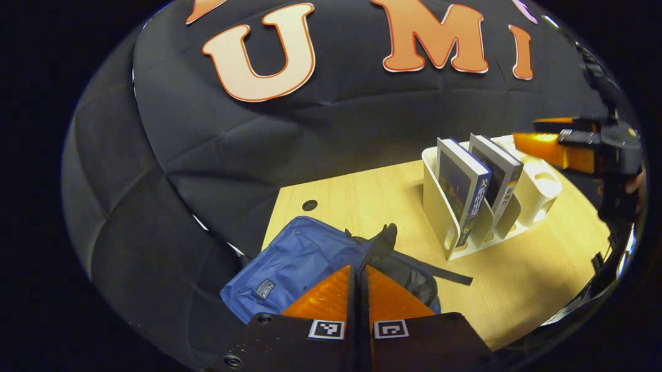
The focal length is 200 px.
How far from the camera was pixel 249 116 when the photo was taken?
1.834ft

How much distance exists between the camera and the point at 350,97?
1.697 ft

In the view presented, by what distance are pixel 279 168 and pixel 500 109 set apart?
930 millimetres

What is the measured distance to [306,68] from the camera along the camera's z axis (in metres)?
0.442

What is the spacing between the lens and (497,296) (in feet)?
0.778

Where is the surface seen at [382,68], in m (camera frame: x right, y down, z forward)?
(0.134, -0.373, 0.437)

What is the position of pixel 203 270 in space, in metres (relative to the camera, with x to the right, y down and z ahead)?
(-0.529, 0.378, 0.599)

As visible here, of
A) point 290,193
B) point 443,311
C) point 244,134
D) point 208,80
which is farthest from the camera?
point 290,193

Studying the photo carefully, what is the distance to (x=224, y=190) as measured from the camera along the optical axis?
732mm

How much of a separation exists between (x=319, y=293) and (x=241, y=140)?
0.647 meters

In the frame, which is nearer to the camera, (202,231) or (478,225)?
(478,225)

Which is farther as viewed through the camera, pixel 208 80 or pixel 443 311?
pixel 208 80

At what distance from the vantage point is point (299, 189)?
797 mm

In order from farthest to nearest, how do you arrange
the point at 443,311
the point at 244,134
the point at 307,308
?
1. the point at 244,134
2. the point at 443,311
3. the point at 307,308

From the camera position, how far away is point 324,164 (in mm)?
738

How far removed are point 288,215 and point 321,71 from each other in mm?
542

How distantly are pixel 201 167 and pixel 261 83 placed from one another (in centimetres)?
41.3

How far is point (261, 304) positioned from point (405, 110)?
2.262 ft

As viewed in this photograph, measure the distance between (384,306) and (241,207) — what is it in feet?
2.784

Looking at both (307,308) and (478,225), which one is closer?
(307,308)

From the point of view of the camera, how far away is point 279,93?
500 mm

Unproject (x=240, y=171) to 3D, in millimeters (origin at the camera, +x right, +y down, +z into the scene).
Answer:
(-355, -65, 707)

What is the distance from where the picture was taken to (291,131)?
617 mm
